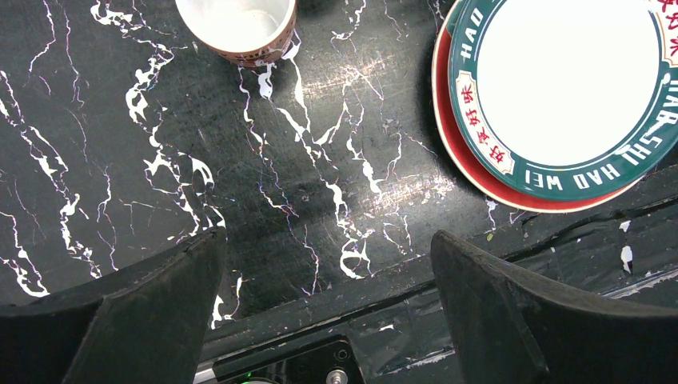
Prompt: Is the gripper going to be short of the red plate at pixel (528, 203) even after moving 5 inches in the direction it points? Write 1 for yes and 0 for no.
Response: 0

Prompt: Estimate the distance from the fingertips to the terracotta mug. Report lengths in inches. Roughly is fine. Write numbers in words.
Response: five inches

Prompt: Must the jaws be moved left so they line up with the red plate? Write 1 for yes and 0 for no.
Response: 0

